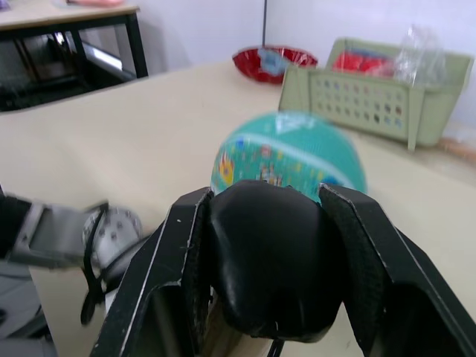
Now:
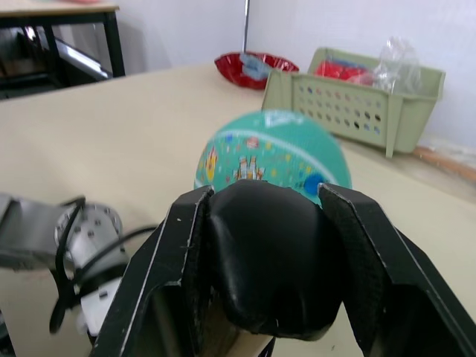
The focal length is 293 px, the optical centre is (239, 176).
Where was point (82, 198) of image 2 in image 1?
[106, 203]
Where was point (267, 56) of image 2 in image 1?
[285, 49]
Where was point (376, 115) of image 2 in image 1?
[397, 108]
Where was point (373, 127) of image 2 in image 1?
[394, 120]
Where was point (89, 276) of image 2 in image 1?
[113, 274]
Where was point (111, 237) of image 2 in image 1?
[132, 239]
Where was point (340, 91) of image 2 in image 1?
[359, 84]
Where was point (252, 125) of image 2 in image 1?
[263, 129]
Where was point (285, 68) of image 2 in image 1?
[303, 62]
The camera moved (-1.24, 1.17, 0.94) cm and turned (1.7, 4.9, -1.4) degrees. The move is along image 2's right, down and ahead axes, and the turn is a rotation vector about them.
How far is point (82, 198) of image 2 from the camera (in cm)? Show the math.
In image 1: (106, 203)
Lens distortion: small
With the camera's turn undone = (106, 203) rotated by (-1.7, -4.9, 1.4) degrees = (73, 209)
Shift in y = 209 − 198 = 11 px
Pixels from centre = 209 − 176 = 33 px
Depth = (focal length × move down − pixels from centre × move ahead) ÷ shift = (293 × 1.17 − 33 × 0.94) ÷ 11 = (342.81 − 31.02) ÷ 11 = 311.79 ÷ 11 = 28.3 cm
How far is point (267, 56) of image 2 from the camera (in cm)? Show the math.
In image 1: (285, 49)
Lens distortion: small
With the camera's turn undone = (285, 49) rotated by (-1.7, -4.9, 1.4) degrees = (262, 61)
Shift in x = 262 − 267 = -5 px, too small to triangulate
Depth ≈ 86.6 cm
